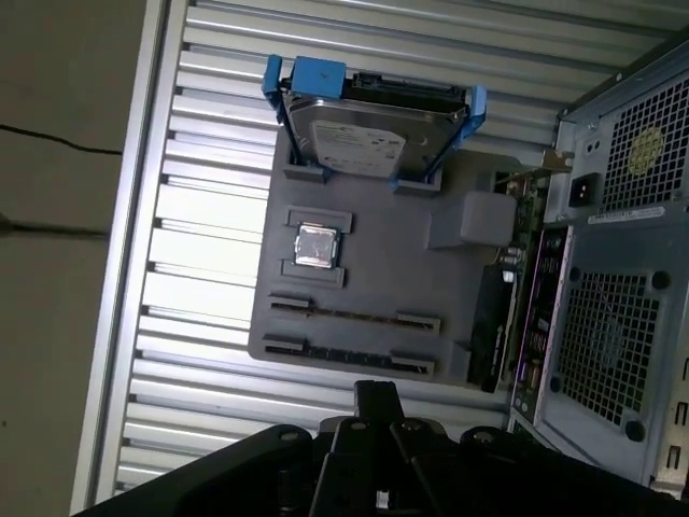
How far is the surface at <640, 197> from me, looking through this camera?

10.7 inches

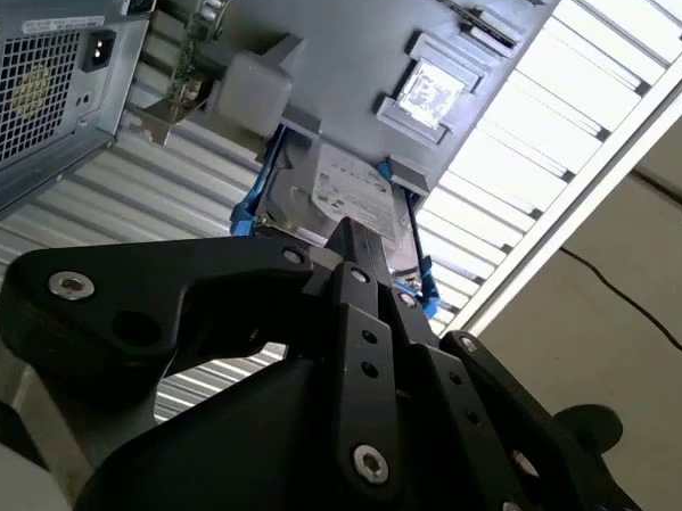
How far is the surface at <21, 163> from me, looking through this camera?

10.2 inches

